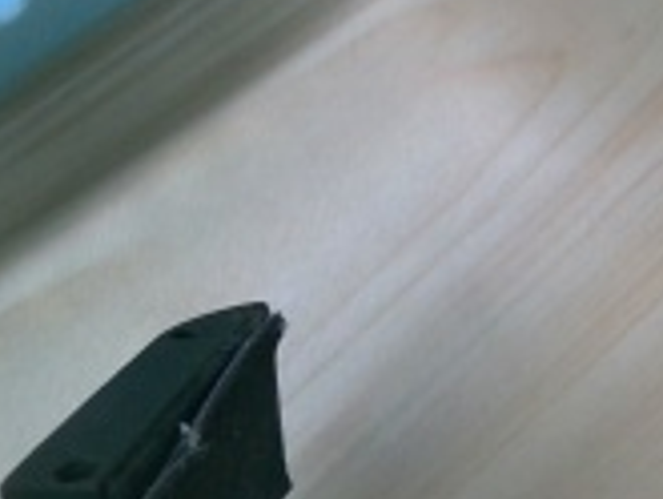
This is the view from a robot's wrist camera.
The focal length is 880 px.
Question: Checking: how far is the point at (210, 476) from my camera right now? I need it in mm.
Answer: 80 millimeters

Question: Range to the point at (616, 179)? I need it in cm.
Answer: 16.1 centimeters

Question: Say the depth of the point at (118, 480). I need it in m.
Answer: 0.068 meters

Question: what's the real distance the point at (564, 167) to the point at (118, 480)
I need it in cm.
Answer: 11.6 centimeters

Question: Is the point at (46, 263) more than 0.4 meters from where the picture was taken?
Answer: no

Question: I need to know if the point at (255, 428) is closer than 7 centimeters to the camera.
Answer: no

